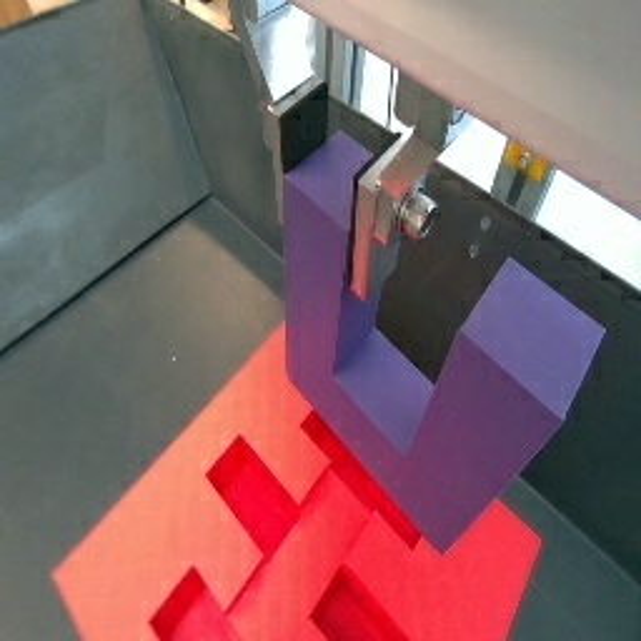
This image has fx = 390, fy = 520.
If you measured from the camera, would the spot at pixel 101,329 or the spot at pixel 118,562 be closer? The spot at pixel 118,562.
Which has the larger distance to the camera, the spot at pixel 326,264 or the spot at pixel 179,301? The spot at pixel 179,301.
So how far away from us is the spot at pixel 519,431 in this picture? 107 millimetres.
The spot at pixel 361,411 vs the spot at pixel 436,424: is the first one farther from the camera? Yes.
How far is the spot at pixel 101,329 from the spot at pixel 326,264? 351 millimetres.
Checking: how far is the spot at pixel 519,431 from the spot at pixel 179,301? 380 millimetres.
